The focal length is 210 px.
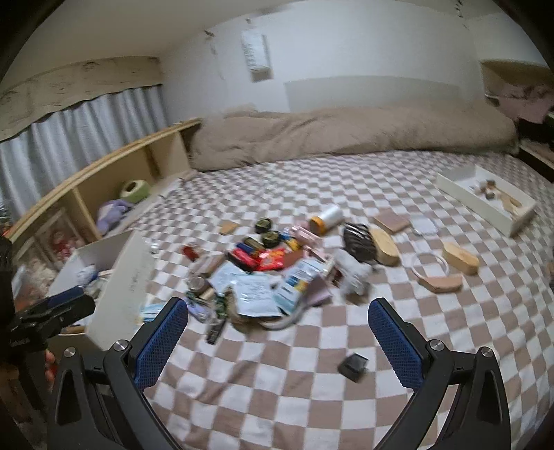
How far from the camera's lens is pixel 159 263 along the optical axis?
0.508 m

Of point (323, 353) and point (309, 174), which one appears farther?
point (309, 174)

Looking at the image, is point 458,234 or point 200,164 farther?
point 200,164

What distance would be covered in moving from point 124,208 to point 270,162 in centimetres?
71.4

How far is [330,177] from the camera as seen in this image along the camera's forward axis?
0.723 metres

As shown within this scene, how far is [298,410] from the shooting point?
0.193 meters

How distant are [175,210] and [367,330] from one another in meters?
0.763

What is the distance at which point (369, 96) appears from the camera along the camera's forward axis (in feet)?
3.163

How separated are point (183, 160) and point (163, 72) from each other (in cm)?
80.9

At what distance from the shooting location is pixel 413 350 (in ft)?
0.204

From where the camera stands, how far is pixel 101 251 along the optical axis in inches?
17.13

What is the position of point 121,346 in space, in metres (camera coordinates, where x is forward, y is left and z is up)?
(0.060, 0.063, -0.043)

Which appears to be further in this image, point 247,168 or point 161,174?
point 161,174

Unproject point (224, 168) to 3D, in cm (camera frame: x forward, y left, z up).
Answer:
(103.9, 27.9, 36.4)

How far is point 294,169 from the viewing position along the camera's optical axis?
86.5 centimetres

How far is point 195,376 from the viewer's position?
0.248 meters

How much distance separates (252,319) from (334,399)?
18.1 cm

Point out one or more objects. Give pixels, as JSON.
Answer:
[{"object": "white ring", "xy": [429, 264]}]
